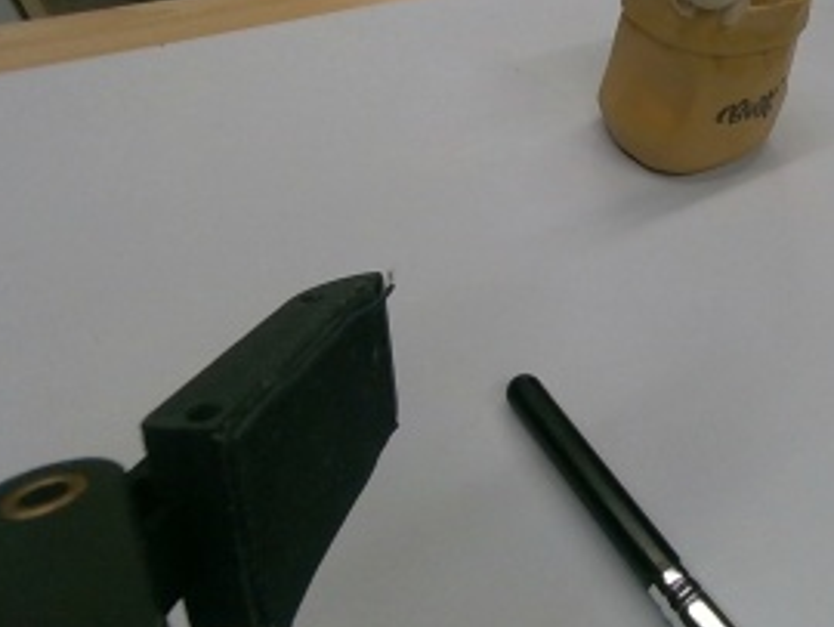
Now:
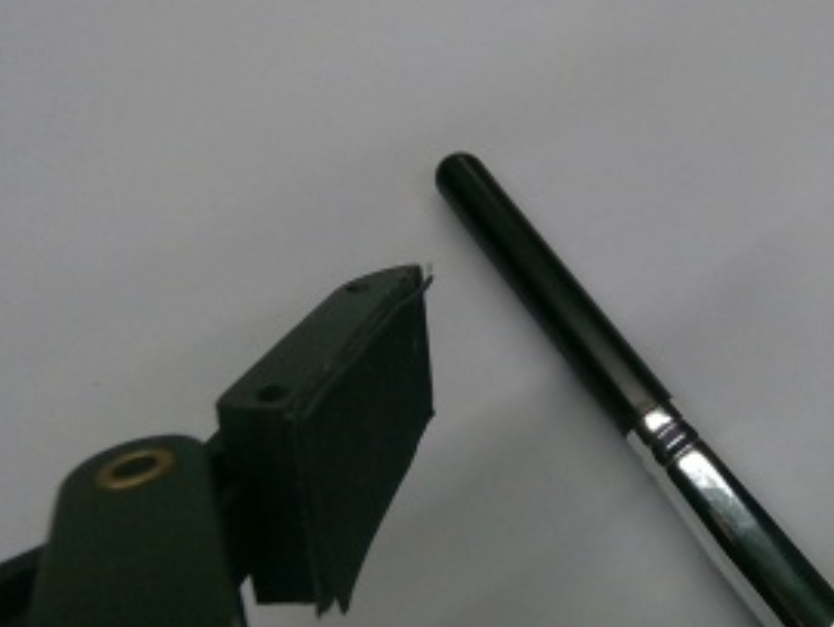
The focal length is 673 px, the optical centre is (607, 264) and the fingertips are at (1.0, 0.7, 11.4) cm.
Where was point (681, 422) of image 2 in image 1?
[688, 577]
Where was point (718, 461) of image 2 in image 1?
[716, 608]
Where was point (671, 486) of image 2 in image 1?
out of view
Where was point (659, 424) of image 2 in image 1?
[673, 579]
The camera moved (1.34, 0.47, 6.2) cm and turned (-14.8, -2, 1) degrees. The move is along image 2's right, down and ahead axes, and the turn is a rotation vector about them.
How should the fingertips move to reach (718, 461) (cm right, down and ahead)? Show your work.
Same point in image 1: (716, 608)
Lens distortion: small
With the camera's turn undone = (716, 608) rotated by (14.8, 2, -1) degrees = (734, 410)
Shift in y = 410 - 461 = -51 px
Pixels from centre = 410 - 264 = 146 px
Depth = (focal length * move down - pixels from centre * move ahead) / shift = (673 * 0.47 - 146 * 6.2) / (-51) = (316.31 - 905.2) / (-51) = -588.89 / (-51) = 11.5 cm
Right of the camera = (x - centre x) * depth / focal length = (718 - 607) * 11.5 / 673 = 1.9 cm
Down from the camera = (y - centre y) * depth / focal length = (461 - 264) * 11.5 / 673 = 3.4 cm
Offset = (right, down, depth) - fingertips = (1.9, 3.4, 11.5) - (1.0, 0.7, 11.4) = (0.9, 2.7, 0.1) cm
Between the fingers? no
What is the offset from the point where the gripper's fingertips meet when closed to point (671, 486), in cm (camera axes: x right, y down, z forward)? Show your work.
Same point in image 1: out of view, so can't triangulate
Depth by eye ≈ 12.2 cm
Right of the camera = (x - centre x) * depth / focal length = (671 - 607) * 12.2 / 673 = 1.2 cm
Down from the camera = (y - centre y) * depth / focal length = (486 - 264) * 12.2 / 673 = 4.0 cm
Offset = (right, down, depth) - fingertips = (1.2, 4.0, 12.2) - (1.0, 0.7, 11.4) = (0.2, 3.3, 0.8) cm
Between the fingers? no
